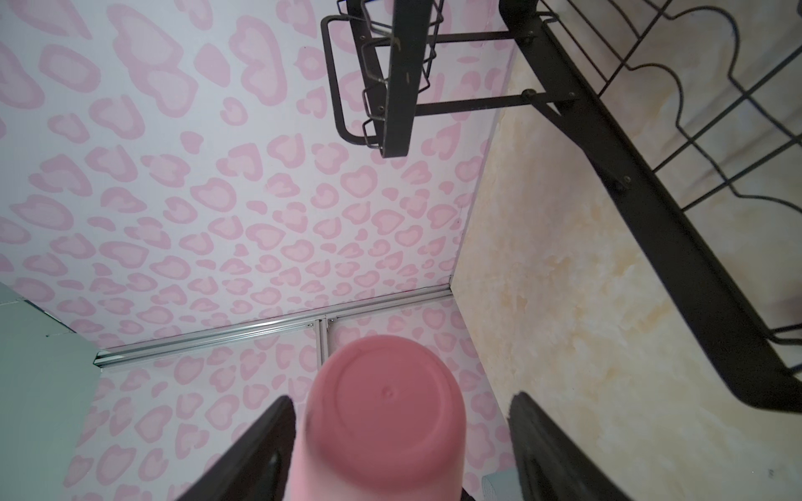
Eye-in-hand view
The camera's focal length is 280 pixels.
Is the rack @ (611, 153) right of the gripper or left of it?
right
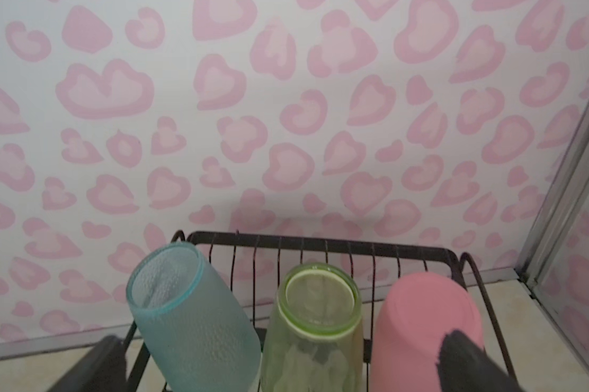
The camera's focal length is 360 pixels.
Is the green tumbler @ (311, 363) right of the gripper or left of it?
right
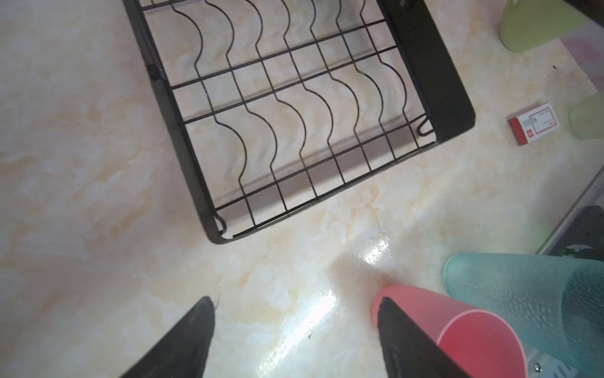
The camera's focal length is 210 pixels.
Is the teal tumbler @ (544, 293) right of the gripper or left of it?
right
